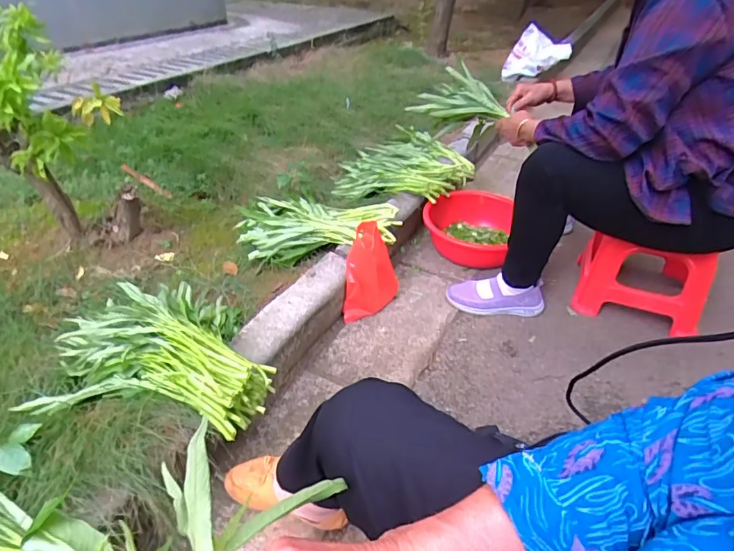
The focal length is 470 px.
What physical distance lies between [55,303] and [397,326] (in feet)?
2.846

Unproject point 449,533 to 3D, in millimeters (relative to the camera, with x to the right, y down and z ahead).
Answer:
(52, 163, 298)

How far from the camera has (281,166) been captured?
77.60 inches

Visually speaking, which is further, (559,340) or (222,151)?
(222,151)

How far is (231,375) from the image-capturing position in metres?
0.804

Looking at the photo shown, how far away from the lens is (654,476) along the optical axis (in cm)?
28.3

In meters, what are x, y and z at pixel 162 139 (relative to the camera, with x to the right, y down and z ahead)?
(-0.878, -0.583, 2.016)

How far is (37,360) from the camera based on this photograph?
3.096ft

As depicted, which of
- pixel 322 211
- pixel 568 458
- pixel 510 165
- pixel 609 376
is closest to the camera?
pixel 568 458

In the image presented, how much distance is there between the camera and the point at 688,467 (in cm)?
26.4

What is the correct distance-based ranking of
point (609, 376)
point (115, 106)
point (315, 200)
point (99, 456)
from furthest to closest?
point (315, 200), point (115, 106), point (609, 376), point (99, 456)

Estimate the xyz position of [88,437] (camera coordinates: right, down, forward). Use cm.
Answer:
(-43.6, 25.4, 73.6)

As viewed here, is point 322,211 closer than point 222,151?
Yes

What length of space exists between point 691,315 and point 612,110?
58.5 cm

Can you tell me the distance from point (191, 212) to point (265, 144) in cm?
65.9

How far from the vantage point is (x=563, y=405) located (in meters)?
1.014

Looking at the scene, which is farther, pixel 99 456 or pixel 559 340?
pixel 559 340

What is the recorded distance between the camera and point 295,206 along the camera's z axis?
1.537 metres

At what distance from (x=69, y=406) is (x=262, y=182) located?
98.1cm

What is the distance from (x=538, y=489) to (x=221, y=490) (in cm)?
68.2

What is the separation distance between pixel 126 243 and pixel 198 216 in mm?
298

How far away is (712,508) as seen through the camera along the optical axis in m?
0.244

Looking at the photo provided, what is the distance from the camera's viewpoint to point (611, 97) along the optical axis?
0.911m
